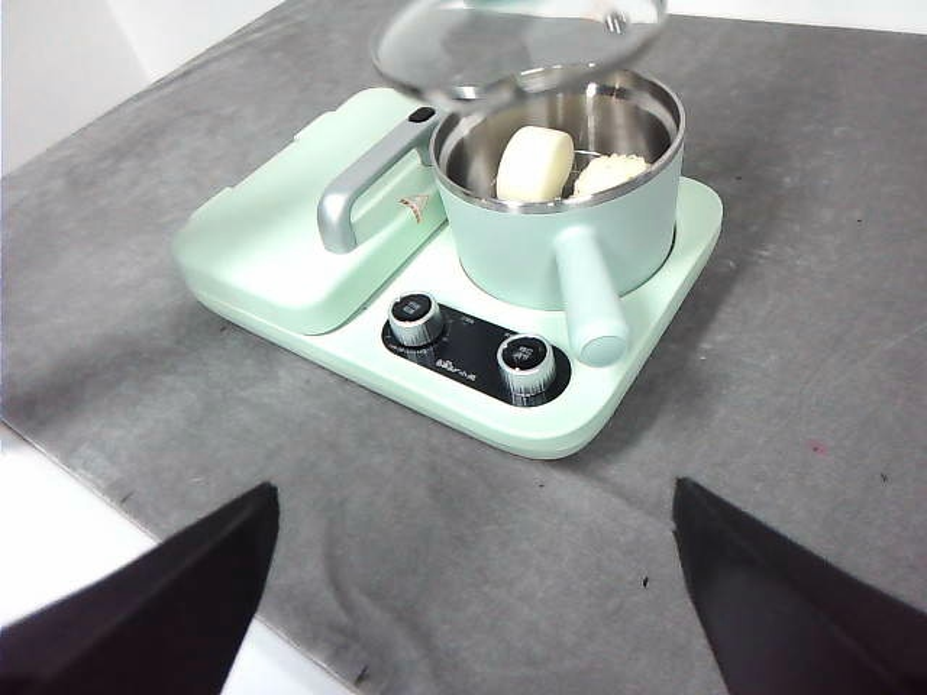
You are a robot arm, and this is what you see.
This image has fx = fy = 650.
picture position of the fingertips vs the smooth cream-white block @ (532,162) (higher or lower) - Lower
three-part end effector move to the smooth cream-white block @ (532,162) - Right by 3.7 centimeters, up by 2.9 centimeters and forward by 33.3 centimeters
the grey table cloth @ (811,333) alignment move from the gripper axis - Right by 22.6 centimeters and down by 8.1 centimeters
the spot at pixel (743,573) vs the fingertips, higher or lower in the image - Lower
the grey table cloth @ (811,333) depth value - 44.2 centimeters
